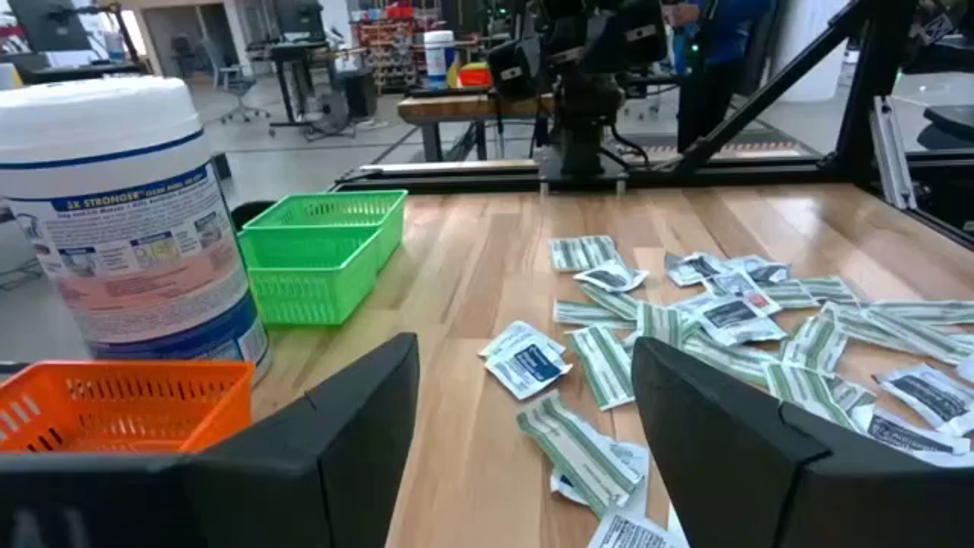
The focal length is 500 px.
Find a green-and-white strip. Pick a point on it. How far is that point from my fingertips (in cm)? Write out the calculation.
Where the fingertips would meet: pixel (536, 365), depth ≈ 11.0 cm
Green-and-white strip: pixel (580, 454), depth ≈ 29.0 cm
Forward = object depth − fingertip depth = 29.0 − 11.0 = 18.0 cm
Right of the fingertips ≈ 4.3 cm
Down from the fingertips ≈ 8.4 cm
Total distance = √(forward² + right² + down²) = √(18.0² + 4.3² + 8.4²) = 20.3 cm
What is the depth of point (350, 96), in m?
4.47
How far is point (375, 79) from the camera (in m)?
4.49
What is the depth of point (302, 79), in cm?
451.5
